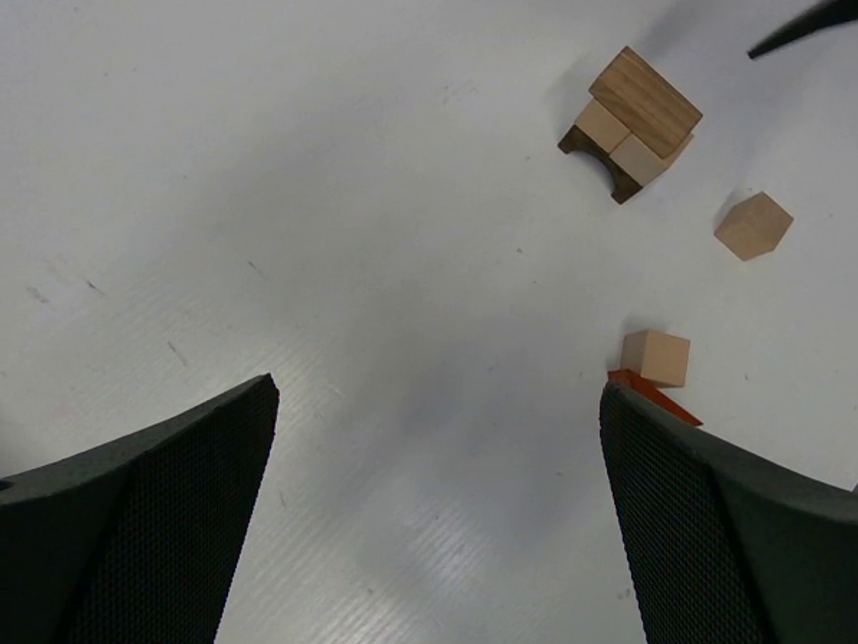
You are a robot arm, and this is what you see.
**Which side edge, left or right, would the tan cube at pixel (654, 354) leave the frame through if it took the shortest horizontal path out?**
Right

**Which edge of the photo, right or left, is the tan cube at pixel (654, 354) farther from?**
Left

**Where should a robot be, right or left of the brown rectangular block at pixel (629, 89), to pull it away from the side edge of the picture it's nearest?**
Left

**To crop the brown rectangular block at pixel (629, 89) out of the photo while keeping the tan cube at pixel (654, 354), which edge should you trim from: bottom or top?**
Top

